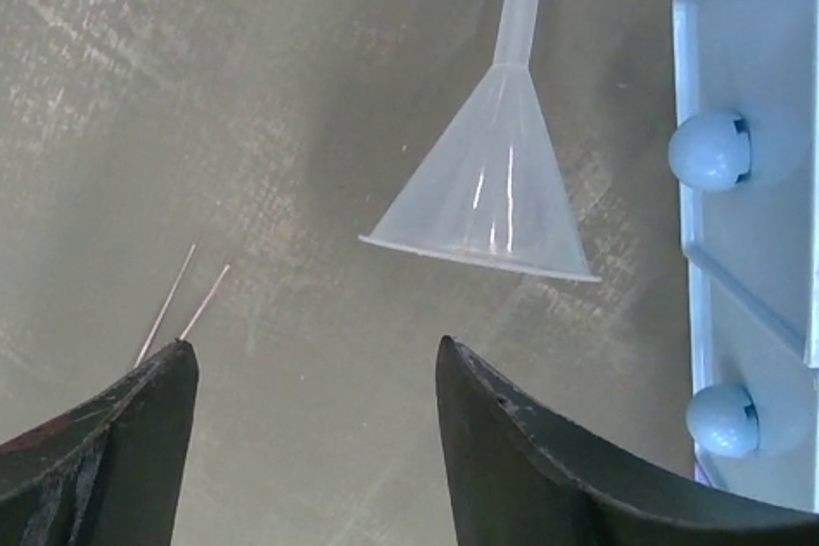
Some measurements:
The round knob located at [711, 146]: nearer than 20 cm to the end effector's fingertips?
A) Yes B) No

A

